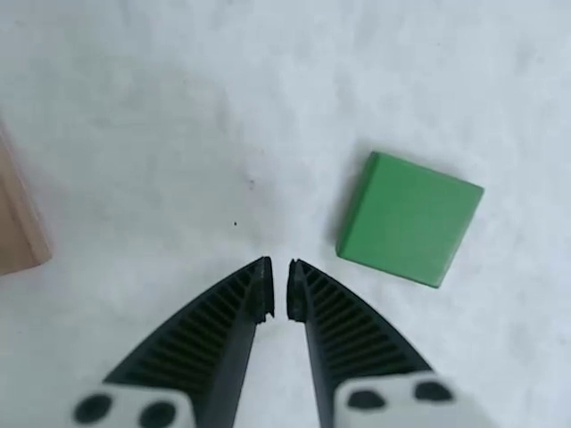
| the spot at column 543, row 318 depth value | 142 mm |
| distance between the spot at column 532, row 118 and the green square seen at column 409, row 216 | 48 mm |
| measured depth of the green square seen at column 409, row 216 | 128 mm |
